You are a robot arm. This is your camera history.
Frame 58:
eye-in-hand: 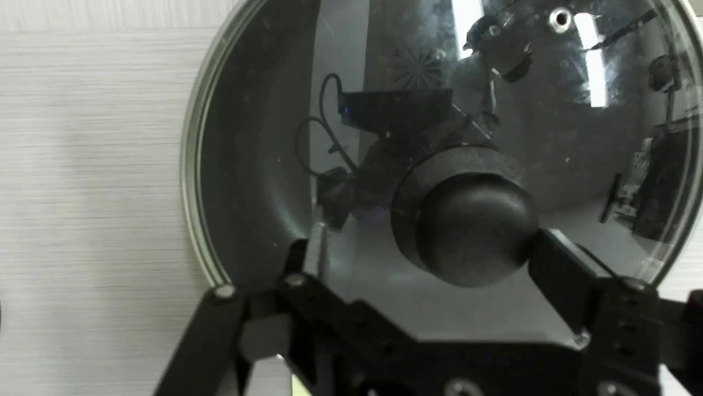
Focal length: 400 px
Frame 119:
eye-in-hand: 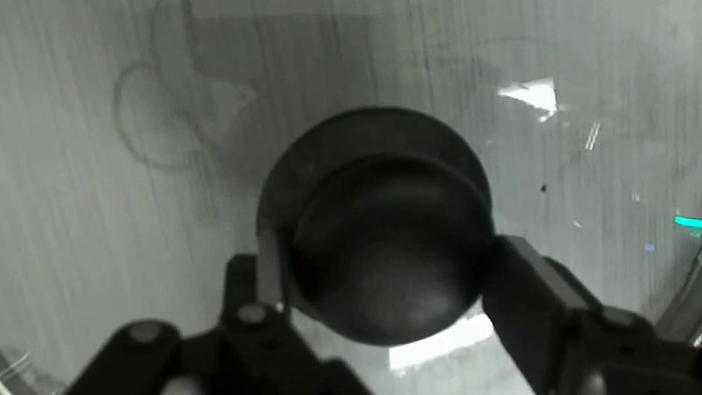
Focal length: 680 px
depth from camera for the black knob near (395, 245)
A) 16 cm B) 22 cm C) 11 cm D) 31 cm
A) 16 cm
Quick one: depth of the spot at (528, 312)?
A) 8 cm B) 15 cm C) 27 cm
B) 15 cm
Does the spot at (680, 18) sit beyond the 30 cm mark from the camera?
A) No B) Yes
A) No
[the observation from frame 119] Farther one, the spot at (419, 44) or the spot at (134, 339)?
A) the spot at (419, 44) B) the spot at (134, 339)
A) the spot at (419, 44)
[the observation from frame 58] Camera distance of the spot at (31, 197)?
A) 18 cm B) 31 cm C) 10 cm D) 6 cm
B) 31 cm
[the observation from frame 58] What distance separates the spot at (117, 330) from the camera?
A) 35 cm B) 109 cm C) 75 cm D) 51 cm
A) 35 cm
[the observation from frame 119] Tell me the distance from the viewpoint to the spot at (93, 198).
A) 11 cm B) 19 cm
B) 19 cm
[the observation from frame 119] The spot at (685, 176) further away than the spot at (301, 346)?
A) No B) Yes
B) Yes
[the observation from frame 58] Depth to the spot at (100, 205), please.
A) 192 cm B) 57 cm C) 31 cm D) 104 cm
C) 31 cm
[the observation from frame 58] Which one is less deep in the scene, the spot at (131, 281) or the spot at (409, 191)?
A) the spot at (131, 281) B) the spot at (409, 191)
B) the spot at (409, 191)
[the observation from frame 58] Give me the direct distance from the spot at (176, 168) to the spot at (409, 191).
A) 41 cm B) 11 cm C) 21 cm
C) 21 cm
